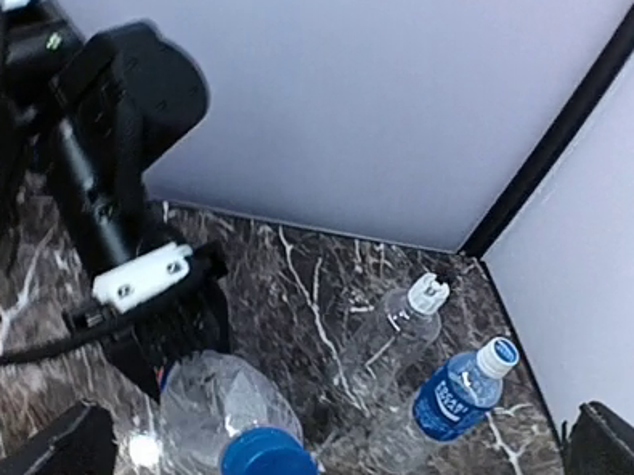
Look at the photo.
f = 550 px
**After turning this image 90 degrees to the left, is the bottle near [206, 421] in the top or bottom half?**
bottom

**If the white cap near [499, 357] were pushed to the left in the image, would it end up nearer the photo's centre?**
yes

**If the image is rotated 180 degrees, which side of the blue cap near [270, 474] does the white cap near [499, 357] end up on: left or right?**
left

**Switching sharp focus from the bottle near [206, 421] to the white cap near [499, 357], should the focus distance move farther or nearer?**
farther

**In the camera view, is neither 'the gripper is left of the bottle near [206, 421]' nor 'the bottle near [206, 421] is right of the gripper' false?**
no

